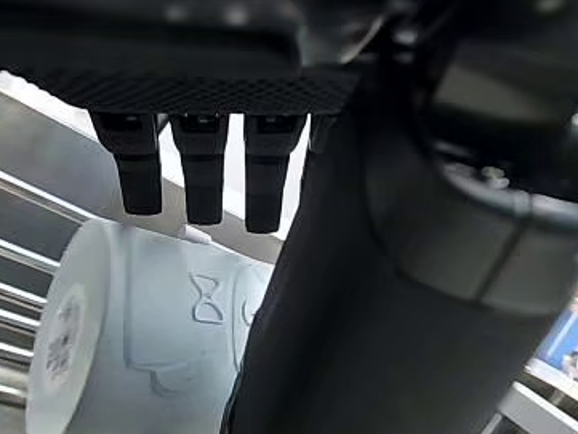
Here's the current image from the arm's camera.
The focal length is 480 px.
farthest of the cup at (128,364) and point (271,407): the cup at (128,364)
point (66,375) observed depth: 9.8 centimetres
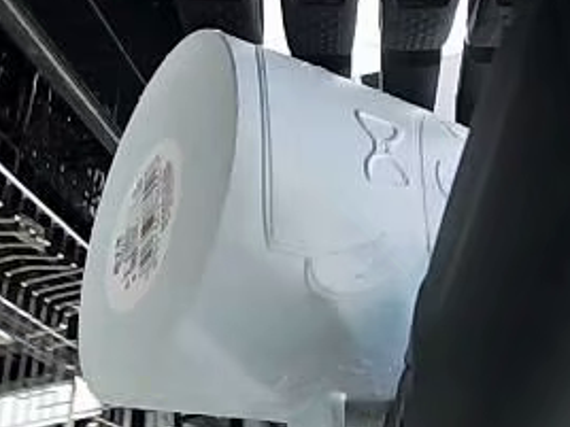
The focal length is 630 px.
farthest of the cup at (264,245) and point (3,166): point (3,166)
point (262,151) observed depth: 9.6 centimetres
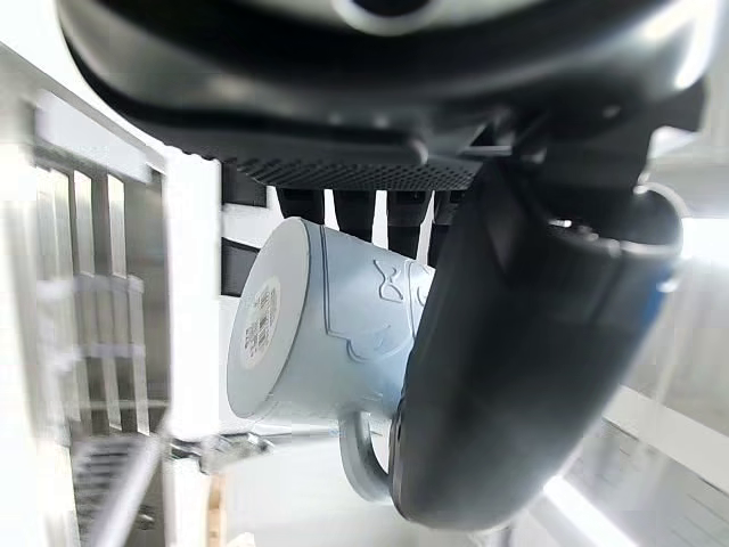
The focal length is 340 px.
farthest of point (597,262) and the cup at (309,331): the cup at (309,331)
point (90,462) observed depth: 40.5 centimetres
